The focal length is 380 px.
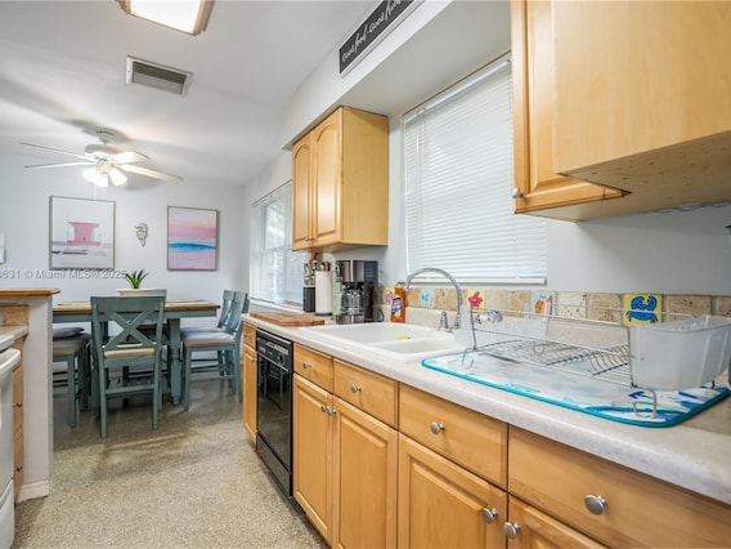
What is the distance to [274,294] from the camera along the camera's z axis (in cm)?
444

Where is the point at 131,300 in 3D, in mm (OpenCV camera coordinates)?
(-1754, 198, 2884)

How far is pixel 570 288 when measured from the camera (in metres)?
1.34

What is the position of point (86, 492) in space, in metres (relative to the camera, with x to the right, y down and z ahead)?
(-1.47, 1.16, 2.04)

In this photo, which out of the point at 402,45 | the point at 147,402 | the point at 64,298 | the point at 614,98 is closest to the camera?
the point at 614,98

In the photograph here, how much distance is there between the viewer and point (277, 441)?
6.51 ft

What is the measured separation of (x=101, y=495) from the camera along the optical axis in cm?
201

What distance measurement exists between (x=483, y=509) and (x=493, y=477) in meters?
0.09

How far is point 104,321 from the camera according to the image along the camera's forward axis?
2.92 m

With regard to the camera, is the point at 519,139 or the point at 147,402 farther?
the point at 147,402

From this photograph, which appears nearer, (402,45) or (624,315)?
(624,315)

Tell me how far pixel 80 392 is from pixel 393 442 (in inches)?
127

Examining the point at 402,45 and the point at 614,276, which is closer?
the point at 614,276

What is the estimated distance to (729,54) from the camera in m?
0.60

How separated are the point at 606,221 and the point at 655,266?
0.21 m

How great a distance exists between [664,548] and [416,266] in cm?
163

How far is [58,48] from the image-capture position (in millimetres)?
2138

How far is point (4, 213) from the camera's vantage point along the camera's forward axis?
161 inches

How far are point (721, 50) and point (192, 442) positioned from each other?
10.2 ft

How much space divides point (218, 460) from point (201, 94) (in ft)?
8.08

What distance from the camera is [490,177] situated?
5.49 feet

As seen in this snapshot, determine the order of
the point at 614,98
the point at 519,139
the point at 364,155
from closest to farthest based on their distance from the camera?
the point at 614,98 → the point at 519,139 → the point at 364,155

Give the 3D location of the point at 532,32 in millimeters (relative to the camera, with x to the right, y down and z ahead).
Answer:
(486, -703, 1091)
